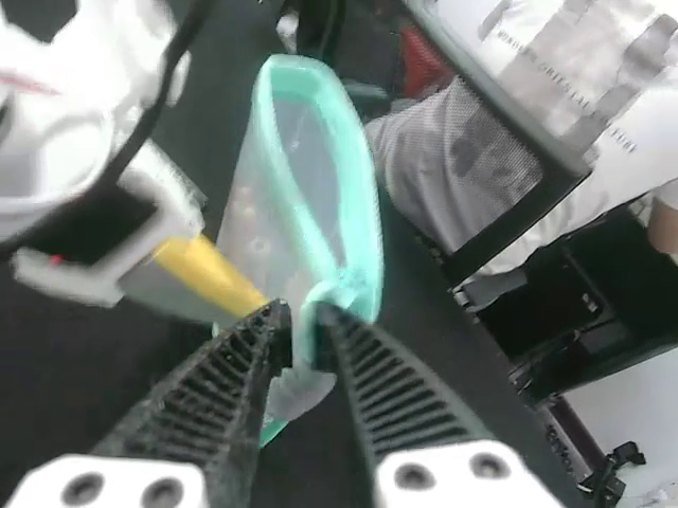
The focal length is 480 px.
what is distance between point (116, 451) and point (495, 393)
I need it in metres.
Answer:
~0.449 m
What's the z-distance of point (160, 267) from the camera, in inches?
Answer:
~5.7 in
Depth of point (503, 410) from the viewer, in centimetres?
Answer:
~46.2 cm
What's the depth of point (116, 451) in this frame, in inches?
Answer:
~3.2 in
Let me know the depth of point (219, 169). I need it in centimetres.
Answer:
~45.2 cm
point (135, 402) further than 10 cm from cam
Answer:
Yes
